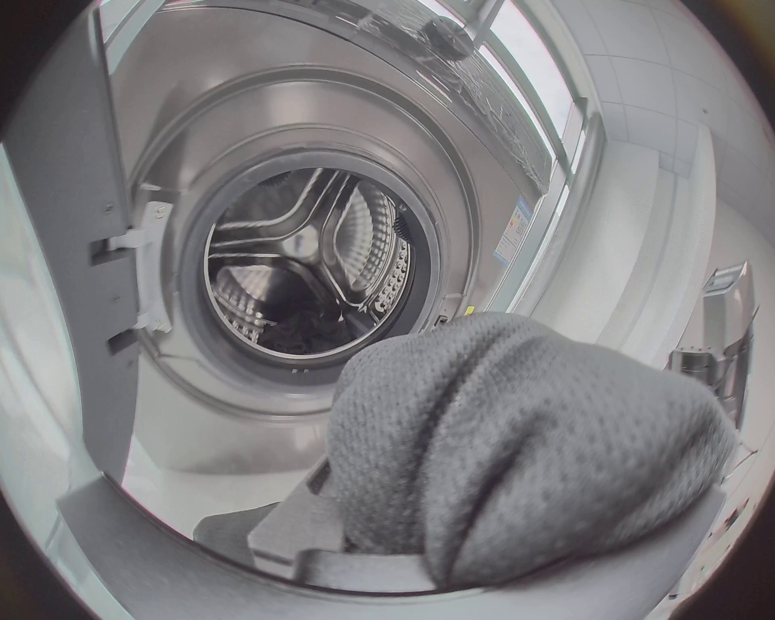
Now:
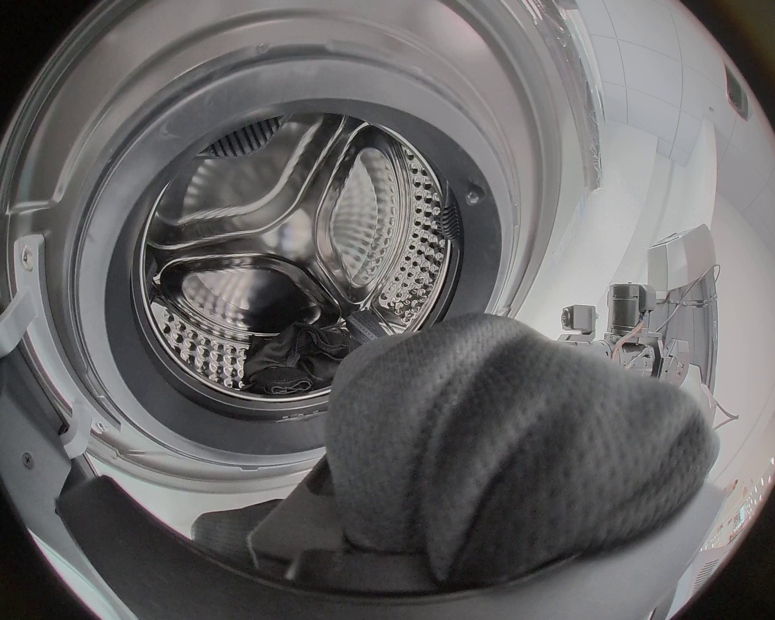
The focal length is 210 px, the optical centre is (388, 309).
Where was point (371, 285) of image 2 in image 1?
[367, 291]
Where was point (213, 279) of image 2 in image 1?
[242, 273]
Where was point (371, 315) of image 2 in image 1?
[366, 315]
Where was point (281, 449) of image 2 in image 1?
[273, 382]
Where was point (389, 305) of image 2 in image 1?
[381, 307]
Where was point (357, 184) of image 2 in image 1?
[353, 208]
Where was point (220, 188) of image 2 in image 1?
[251, 206]
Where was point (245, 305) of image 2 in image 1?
[263, 297]
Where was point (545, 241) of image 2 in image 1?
[480, 237]
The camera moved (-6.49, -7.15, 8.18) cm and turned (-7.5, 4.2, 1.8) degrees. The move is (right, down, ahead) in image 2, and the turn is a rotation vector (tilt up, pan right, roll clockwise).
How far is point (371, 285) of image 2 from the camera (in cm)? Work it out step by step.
Match in image 1: (367, 291)
Lens distortion: small
With the camera's turn undone = (367, 291) rotated by (7.5, -4.2, -1.8) degrees = (350, 263)
Disparity in y = 263 − 285 = -22 px
Pixels from centre = 263 − 309 = -46 px
Depth = (focal length × move down − pixels from centre × move ahead) / disparity = (210 × (-7.15) − (-46) × 8.18) / (-22) = (-1501.5 − (-376.28)) / (-22) = -1125.22 / (-22) = 51.1 cm
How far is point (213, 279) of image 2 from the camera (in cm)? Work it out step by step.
Match in image 1: (242, 273)
Lens distortion: too large to triangulate
Estimated depth ≈ 29.9 cm
